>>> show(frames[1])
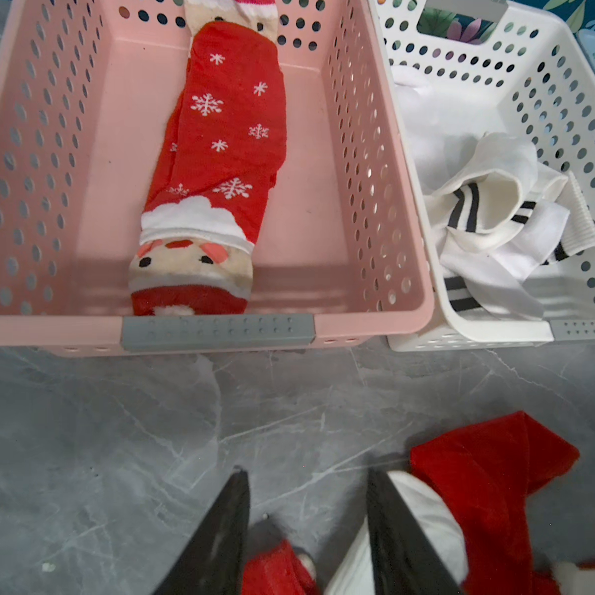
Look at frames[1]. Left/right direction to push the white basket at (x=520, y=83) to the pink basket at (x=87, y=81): left.
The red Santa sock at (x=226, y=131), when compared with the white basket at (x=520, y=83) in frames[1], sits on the left.
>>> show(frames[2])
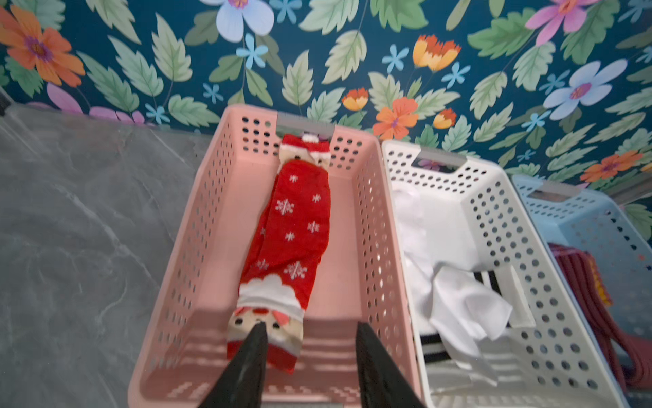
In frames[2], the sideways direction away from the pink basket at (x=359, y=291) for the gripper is left.
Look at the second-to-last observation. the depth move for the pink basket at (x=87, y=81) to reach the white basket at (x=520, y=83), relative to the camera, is farther
